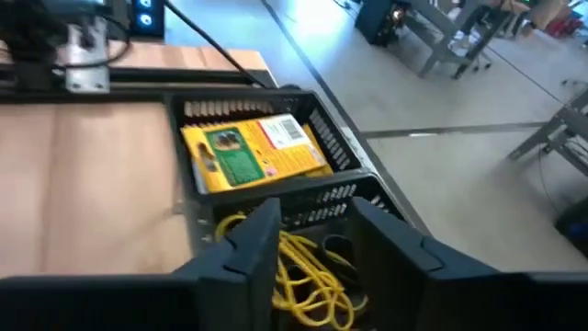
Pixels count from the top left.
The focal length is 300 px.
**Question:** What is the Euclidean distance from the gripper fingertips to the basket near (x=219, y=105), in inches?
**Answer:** 8.0

